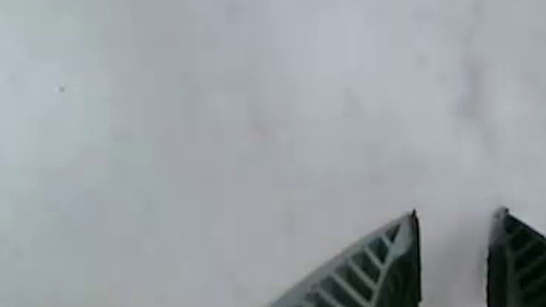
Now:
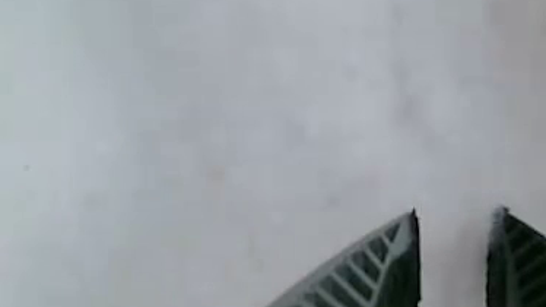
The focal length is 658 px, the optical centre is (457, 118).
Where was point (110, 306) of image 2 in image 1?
[116, 243]
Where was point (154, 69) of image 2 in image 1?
[204, 12]
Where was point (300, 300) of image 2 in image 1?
moved
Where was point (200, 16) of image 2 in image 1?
out of view
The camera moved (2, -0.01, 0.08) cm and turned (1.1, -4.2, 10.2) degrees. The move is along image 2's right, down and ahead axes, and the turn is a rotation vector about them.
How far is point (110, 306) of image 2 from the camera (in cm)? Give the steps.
Same point in image 1: (116, 243)
Lens distortion: small
With the camera's turn undone = (116, 243) rotated by (-1.1, 4.2, -10.2) degrees = (201, 304)
Disparity in x = 201 - 110 = 91 px
Pixels from centre = 201 - 457 = -256 px
Depth = (focal length · move right - pixels from centre · move ahead) / disparity = (658 · 2 - (-256) · 0.08) / 91 = (1316 - (-20.48)) / 91 = 1336.48 / 91 = 14.7 cm
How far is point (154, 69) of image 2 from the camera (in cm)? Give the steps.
Same point in image 1: (204, 12)
Lens distortion: small
With the camera's turn undone = (204, 12) rotated by (-1.1, 4.2, -10.2) degrees = (245, 68)
Disparity in x = 245 - 154 = 91 px
Pixels from centre = 245 - 457 = -212 px
Depth = (focal length · move right - pixels from centre · move ahead) / disparity = (658 · 2 - (-212) · 0.08) / 91 = (1316 - (-16.96)) / 91 = 1332.96 / 91 = 14.6 cm
